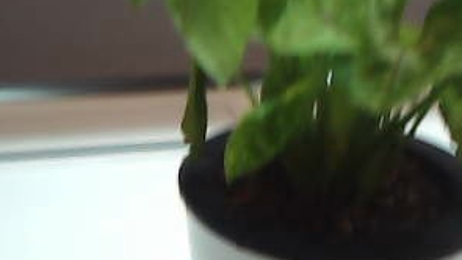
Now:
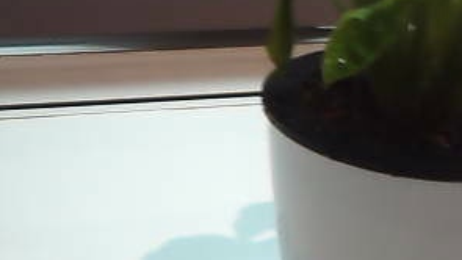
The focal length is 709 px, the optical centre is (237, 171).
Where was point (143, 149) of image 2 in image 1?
[80, 209]
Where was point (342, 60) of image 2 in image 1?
[243, 155]
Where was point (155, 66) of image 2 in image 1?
[97, 120]
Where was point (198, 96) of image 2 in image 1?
[138, 151]
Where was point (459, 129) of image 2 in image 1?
[366, 208]
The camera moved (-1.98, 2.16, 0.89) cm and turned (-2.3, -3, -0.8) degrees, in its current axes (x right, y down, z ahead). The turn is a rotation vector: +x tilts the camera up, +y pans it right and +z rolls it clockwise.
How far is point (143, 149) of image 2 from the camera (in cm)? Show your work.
In image 1: (80, 209)
Lens distortion: small
With the camera's turn undone = (80, 209) rotated by (2.3, 3, 0.8) degrees = (118, 178)
Disparity in y = 178 - 149 = 29 px
Pixels from centre = 178 - 171 = 7 px
Depth = (focal length × move down - pixels from centre × move ahead) / disparity = (709 × 2.16 - 7 × 0.89) / 29 = (1531.44 - 6.23) / 29 = 1525.21 / 29 = 52.6 cm
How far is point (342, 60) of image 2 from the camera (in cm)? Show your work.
In image 1: (243, 155)
Lens distortion: small
With the camera's turn undone = (243, 155) rotated by (2.3, 3, 0.8) degrees = (281, 127)
Disparity in y = 127 - 60 = 67 px
Pixels from centre = 127 - 171 = -44 px
Depth = (focal length × move down - pixels from centre × move ahead) / disparity = (709 × 2.16 - (-44) × 0.89) / 67 = (1531.44 - (-39.16)) / 67 = 1570.6 / 67 = 23.4 cm
